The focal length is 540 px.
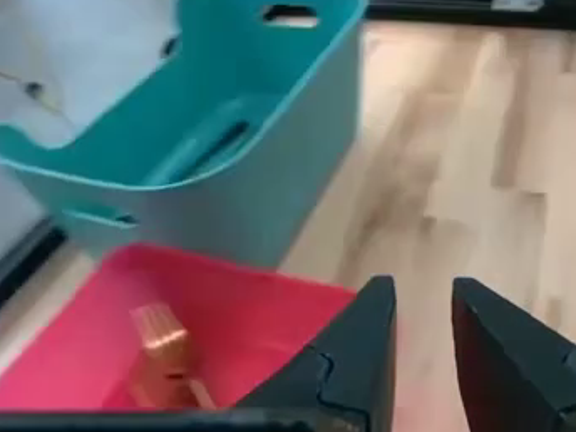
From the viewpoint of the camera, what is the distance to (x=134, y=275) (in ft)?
1.16

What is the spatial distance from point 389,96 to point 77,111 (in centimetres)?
213.4

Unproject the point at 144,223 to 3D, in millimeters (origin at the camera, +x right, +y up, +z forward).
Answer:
(-79, -4, 323)

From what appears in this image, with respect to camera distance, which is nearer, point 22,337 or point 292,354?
point 292,354

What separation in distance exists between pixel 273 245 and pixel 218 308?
5.9 cm

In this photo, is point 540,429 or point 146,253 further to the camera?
point 146,253

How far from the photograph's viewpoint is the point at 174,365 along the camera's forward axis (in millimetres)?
350

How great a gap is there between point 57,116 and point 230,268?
7.599ft

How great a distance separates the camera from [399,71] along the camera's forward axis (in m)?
0.57

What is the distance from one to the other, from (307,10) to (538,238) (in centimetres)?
29.3

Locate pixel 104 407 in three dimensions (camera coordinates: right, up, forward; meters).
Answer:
(-0.108, -0.115, 0.348)

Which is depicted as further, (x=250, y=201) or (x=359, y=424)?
(x=250, y=201)

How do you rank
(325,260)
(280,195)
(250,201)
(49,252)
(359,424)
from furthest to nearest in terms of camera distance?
(49,252), (325,260), (280,195), (250,201), (359,424)

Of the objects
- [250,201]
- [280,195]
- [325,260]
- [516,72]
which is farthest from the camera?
[516,72]

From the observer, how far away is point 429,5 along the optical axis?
633 mm

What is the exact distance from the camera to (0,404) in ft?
0.98

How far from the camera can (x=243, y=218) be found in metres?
0.34

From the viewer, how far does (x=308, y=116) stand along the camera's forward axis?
37.2cm

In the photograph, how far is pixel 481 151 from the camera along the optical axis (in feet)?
1.48

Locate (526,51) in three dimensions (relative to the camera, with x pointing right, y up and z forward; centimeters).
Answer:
(25.7, 17.9, 54.9)

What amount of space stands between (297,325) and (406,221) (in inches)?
5.15

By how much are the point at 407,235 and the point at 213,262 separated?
151 mm

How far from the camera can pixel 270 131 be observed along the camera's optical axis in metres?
0.32
